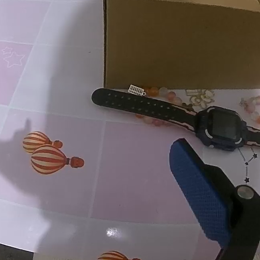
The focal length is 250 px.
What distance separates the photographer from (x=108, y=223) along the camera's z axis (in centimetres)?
19.9

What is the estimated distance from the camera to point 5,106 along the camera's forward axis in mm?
233

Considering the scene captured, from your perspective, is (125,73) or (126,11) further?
(125,73)

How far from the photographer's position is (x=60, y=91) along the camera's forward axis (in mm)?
249

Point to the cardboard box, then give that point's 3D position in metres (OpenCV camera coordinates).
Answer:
(210, 45), at (0.075, -0.071, 0.202)

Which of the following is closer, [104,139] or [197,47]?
[197,47]

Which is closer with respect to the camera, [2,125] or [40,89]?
[2,125]

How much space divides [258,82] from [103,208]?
0.715ft

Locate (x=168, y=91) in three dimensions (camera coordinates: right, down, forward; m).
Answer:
(0.041, -0.040, 0.257)

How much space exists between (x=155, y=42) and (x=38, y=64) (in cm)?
14.4

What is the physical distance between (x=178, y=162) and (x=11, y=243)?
0.163 metres

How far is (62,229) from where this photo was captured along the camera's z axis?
19.2cm

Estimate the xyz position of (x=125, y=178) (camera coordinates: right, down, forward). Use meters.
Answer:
(-0.003, 0.044, 0.217)

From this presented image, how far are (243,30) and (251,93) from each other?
4.22 inches

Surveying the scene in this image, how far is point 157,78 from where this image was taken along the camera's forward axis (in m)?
0.242

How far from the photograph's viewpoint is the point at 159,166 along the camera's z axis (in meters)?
0.225

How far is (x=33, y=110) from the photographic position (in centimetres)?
23.5

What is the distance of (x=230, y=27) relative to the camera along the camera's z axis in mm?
183
